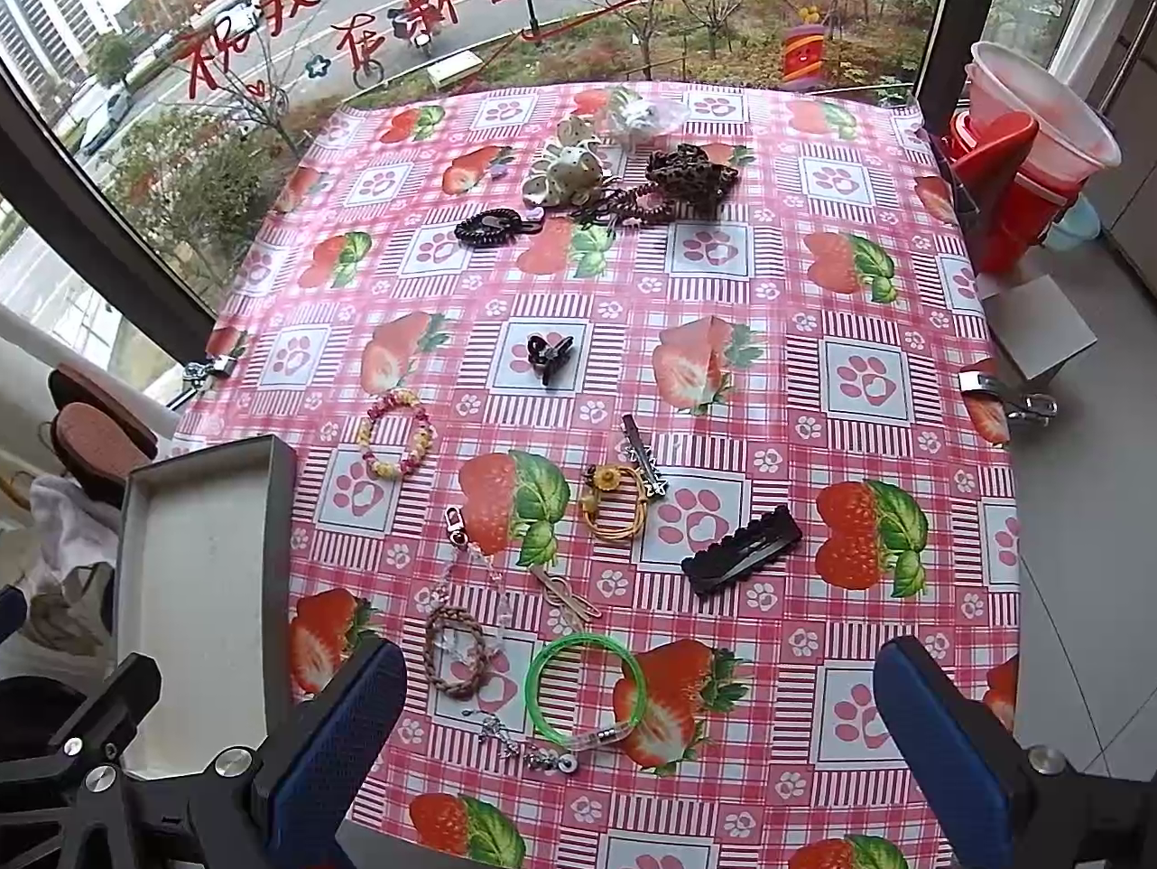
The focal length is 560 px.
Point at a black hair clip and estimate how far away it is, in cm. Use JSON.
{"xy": [739, 548], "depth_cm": 36.5}
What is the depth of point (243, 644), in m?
0.35
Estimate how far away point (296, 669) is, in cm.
35.3
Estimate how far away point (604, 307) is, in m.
0.44
